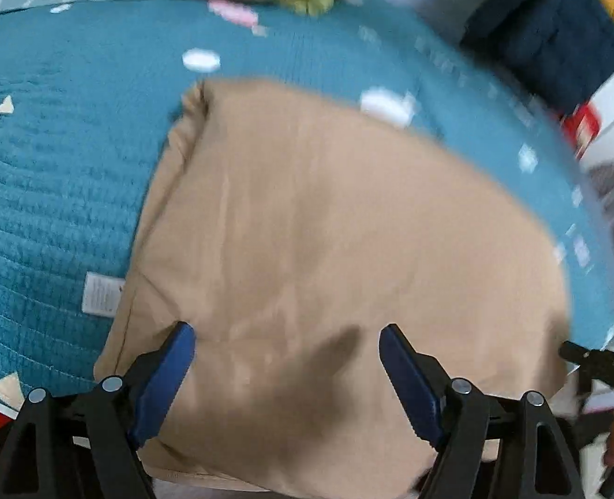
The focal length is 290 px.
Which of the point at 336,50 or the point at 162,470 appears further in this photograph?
the point at 336,50

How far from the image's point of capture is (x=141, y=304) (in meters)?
0.107

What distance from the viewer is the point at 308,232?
14.2 centimetres

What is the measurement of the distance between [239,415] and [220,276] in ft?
0.207

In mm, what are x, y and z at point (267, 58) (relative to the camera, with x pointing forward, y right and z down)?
(291, -44, -232)

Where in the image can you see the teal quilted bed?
(30, 211)

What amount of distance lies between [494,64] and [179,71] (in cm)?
116.1

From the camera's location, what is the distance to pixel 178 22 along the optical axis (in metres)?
0.268

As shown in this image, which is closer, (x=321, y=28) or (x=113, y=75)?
(x=113, y=75)

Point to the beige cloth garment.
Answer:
[325, 240]

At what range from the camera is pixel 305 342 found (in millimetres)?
127

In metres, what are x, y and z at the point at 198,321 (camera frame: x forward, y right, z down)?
(0.114, -0.046, 0.031)

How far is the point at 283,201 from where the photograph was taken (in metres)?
0.142

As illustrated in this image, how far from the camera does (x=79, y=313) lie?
0.127m

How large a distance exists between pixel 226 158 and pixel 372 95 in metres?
0.287

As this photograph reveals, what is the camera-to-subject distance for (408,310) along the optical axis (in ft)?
0.498

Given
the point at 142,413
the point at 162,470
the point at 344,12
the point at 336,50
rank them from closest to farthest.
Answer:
the point at 142,413
the point at 162,470
the point at 336,50
the point at 344,12

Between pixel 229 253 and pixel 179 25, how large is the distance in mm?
356

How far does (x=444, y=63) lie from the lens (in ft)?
1.905
